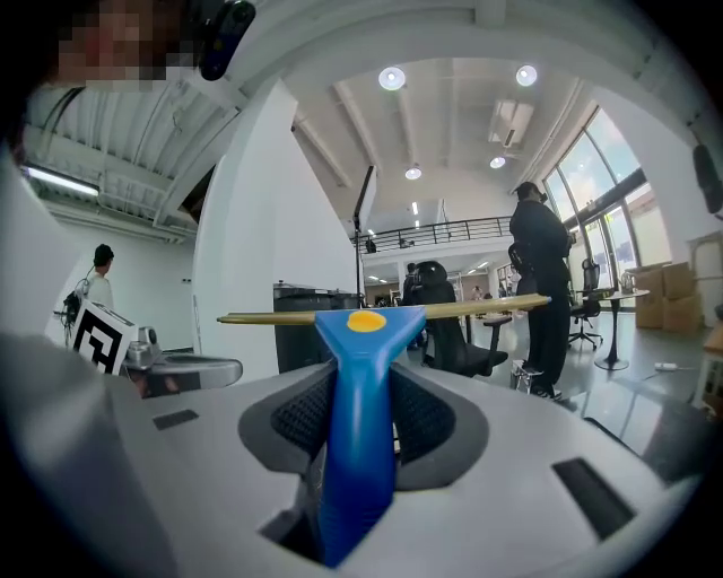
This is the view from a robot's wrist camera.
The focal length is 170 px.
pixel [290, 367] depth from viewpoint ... 0.94 m.
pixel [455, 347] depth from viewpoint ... 0.98 m.
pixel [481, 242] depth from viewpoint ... 4.94 m.
